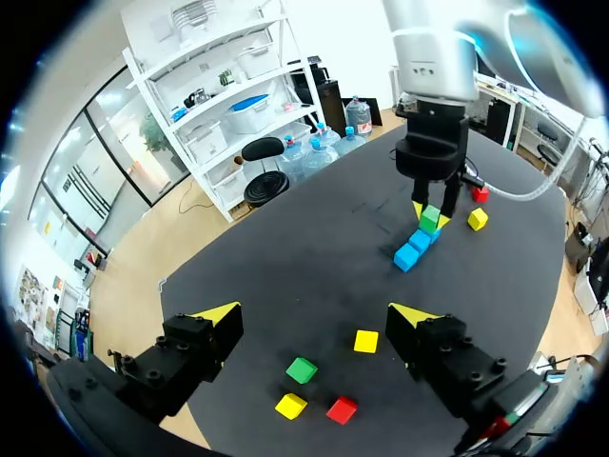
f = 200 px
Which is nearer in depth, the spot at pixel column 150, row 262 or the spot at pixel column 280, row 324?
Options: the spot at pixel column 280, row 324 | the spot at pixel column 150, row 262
the spot at pixel column 280, row 324
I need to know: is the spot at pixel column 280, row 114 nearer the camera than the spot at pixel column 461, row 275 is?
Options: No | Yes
No
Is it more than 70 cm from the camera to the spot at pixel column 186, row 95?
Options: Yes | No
Yes
